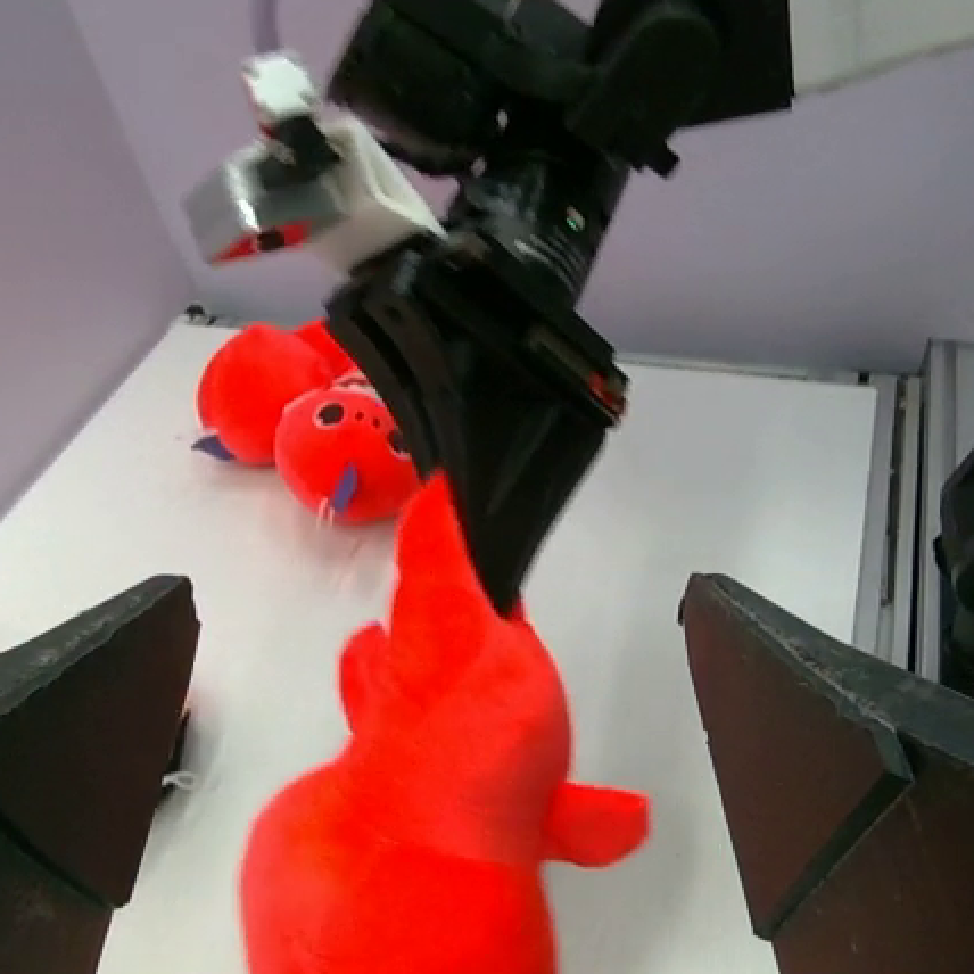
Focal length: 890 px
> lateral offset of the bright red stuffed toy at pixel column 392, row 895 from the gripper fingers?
Probably 19 mm left.
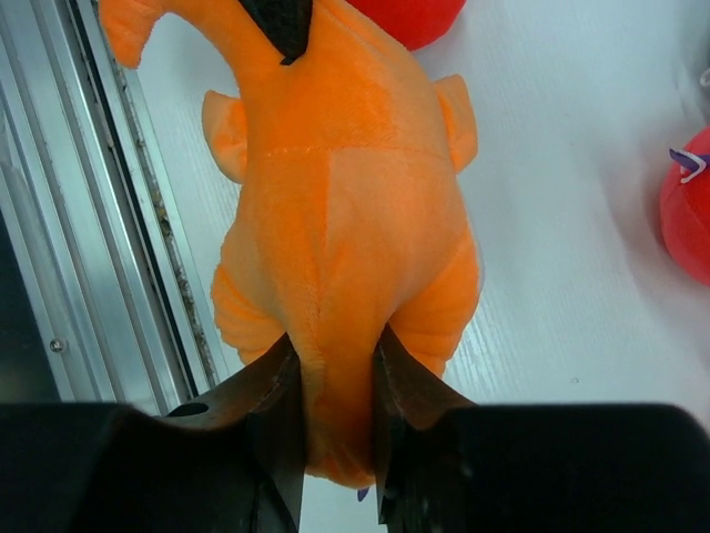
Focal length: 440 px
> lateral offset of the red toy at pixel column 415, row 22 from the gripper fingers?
Probably 40 mm right.
